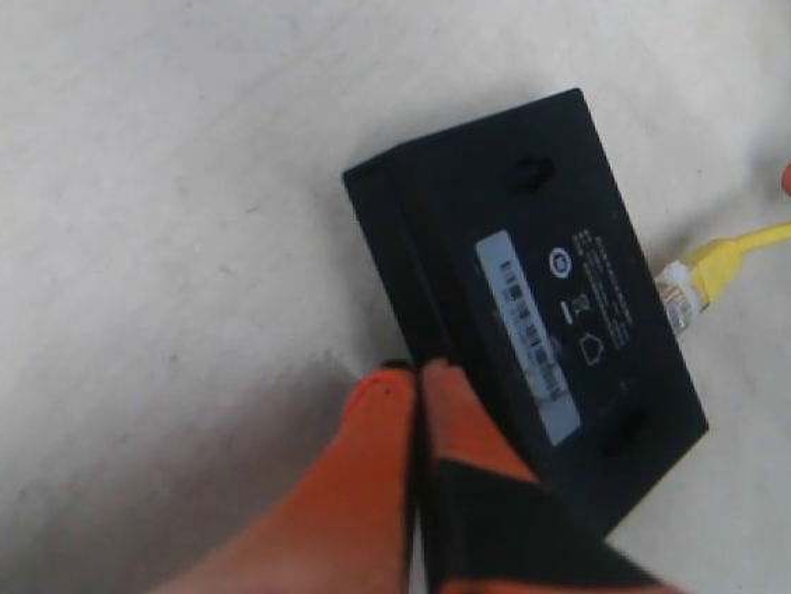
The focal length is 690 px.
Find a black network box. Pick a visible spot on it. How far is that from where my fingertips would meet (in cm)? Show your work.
Where the fingertips would meet: pixel (424, 410), depth ≈ 12.0 cm
Black network box: pixel (496, 223), depth ≈ 12.2 cm
Forward = object depth − fingertip depth = 12.2 − 12.0 = 0.2 cm
Right of the fingertips ≈ 1.3 cm
Down from the fingertips ≈ -3.2 cm
Distance = √(forward² + right² + down²) = √(0.2² + 1.3² + (-3.2)²) = 3.5 cm
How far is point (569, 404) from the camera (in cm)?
12.4
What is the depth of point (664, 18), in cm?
21.7
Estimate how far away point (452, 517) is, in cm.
7.2
